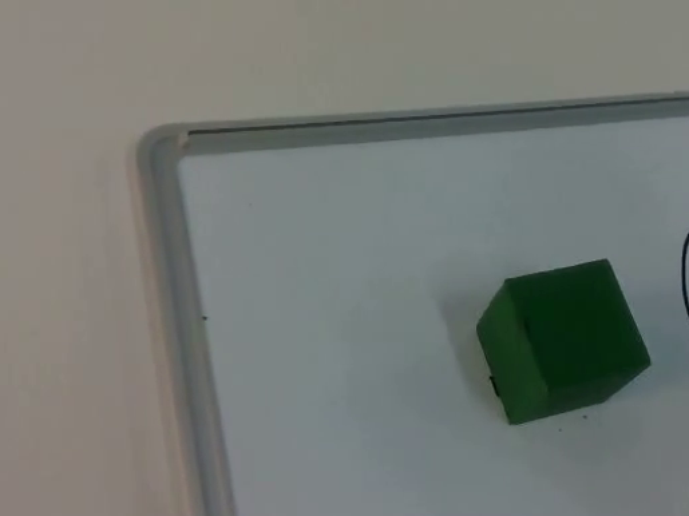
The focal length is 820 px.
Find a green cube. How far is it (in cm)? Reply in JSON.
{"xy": [561, 340], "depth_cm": 32.4}
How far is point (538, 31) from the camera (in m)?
0.471
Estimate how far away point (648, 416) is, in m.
0.381
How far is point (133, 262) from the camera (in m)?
0.355
